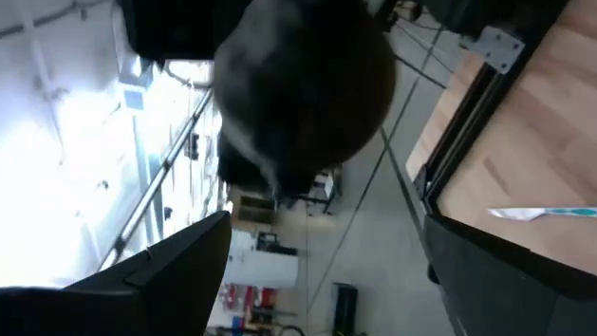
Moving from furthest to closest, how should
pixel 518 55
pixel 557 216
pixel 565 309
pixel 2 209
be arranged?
pixel 2 209
pixel 518 55
pixel 557 216
pixel 565 309

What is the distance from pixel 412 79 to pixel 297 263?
3654mm

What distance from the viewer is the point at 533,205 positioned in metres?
0.414

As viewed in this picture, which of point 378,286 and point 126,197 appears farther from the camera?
point 126,197

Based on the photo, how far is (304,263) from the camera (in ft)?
17.669

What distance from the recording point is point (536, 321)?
0.201 ft

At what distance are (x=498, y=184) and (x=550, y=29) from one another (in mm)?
234

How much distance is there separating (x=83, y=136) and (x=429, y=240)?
11.694 feet

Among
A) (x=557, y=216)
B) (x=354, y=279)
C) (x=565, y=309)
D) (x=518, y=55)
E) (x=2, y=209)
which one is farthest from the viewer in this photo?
(x=354, y=279)

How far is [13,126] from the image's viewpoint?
7.324ft

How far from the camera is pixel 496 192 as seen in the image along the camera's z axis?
484 mm

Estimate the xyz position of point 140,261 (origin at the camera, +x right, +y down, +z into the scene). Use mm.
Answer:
(-36, 21, 69)

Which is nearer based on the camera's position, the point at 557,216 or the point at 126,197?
the point at 557,216

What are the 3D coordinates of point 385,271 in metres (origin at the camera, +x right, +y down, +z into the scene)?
(0.763, 0.909, 2.666)

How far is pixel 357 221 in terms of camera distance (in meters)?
3.551

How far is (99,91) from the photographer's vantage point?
3.059 m

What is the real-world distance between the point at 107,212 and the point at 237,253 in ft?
7.271

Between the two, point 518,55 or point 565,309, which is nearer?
point 565,309

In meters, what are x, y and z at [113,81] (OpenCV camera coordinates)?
(-1.952, -0.915, 3.232)

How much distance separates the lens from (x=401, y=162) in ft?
8.998

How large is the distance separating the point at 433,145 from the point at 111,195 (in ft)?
12.294

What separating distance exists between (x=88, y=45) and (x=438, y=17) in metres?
3.325

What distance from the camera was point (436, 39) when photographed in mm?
2513
